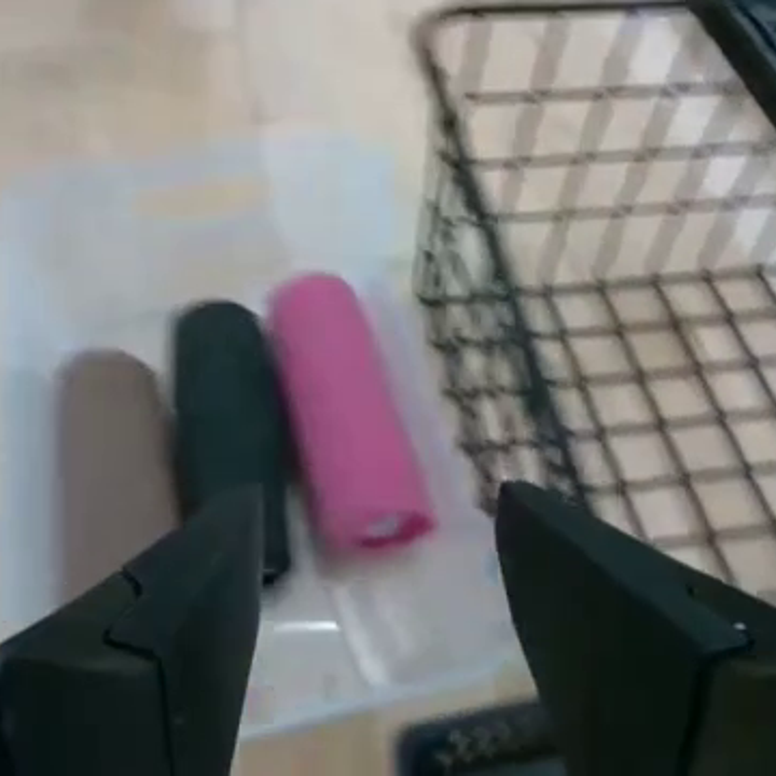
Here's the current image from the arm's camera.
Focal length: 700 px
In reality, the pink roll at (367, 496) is 37 millimetres wide.
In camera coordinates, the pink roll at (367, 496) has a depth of 234 millimetres.
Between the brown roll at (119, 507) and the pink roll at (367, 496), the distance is 81 millimetres.
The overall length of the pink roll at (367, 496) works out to 110 millimetres.
